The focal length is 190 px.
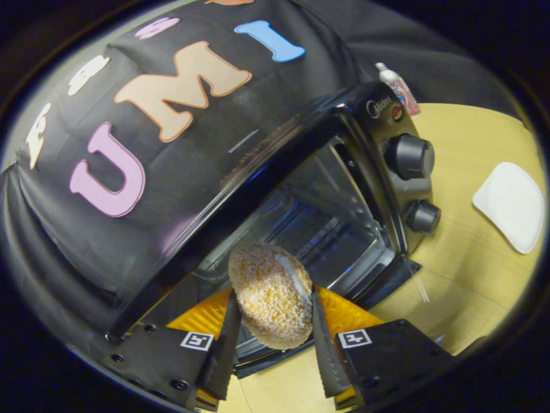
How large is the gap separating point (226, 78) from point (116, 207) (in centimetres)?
58.7

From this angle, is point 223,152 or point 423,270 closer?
point 423,270

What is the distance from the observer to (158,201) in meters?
0.51

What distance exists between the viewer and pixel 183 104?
1.390 ft

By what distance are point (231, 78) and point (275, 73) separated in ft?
0.51

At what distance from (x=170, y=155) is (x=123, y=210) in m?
0.27

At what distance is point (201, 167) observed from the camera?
0.52 meters

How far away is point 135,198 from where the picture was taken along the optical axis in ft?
1.56

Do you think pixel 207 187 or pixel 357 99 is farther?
pixel 207 187

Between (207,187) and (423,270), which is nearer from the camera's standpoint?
(423,270)

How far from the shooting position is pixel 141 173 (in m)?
0.46

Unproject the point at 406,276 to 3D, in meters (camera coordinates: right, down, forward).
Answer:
(0.148, 0.088, 0.158)

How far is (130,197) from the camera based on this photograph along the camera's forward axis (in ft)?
1.53

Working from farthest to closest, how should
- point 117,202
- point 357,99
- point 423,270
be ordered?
point 117,202
point 423,270
point 357,99

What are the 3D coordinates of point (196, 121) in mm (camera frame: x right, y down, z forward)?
(-228, -287, 465)

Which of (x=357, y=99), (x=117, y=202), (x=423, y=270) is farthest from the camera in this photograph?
(x=117, y=202)

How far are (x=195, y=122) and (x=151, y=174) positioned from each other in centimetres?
22.0

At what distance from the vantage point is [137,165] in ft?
1.46

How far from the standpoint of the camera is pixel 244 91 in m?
0.47

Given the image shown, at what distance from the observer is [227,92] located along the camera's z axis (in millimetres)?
458

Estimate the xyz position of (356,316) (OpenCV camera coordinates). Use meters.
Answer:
(0.044, 0.068, 0.078)

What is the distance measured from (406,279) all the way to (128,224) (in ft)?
2.35

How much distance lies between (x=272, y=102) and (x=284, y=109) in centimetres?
4.9
